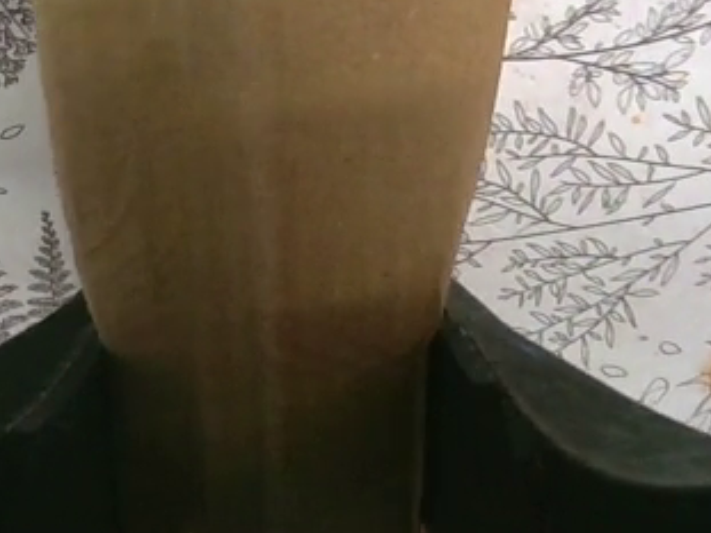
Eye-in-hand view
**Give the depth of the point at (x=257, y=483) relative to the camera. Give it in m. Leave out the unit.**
0.124

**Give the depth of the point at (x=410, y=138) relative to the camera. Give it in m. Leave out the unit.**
0.112

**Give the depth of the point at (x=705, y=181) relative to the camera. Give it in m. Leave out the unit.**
0.218

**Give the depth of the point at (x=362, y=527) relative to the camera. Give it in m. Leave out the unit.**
0.133

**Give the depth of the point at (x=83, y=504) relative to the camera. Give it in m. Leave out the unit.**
0.095

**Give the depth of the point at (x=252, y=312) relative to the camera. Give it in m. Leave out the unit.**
0.113

